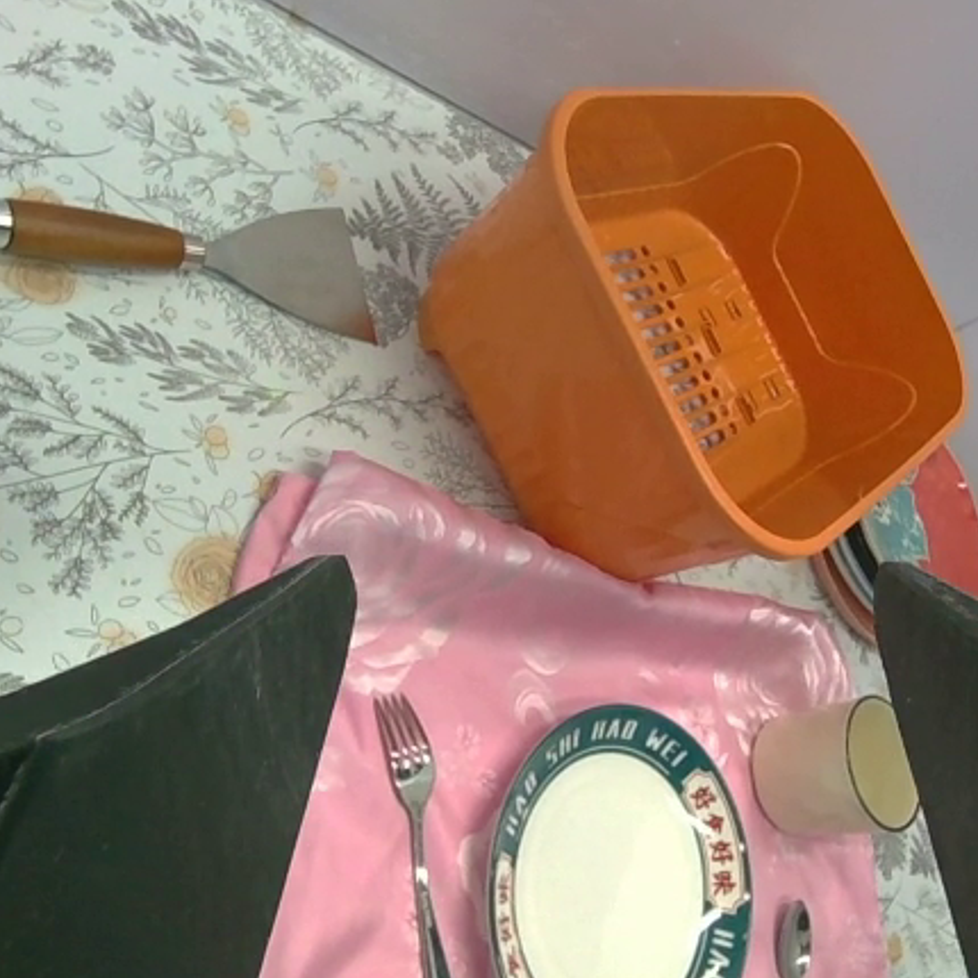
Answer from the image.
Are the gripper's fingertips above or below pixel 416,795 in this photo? above
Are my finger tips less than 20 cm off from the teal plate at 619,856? no
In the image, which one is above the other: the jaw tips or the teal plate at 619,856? the jaw tips
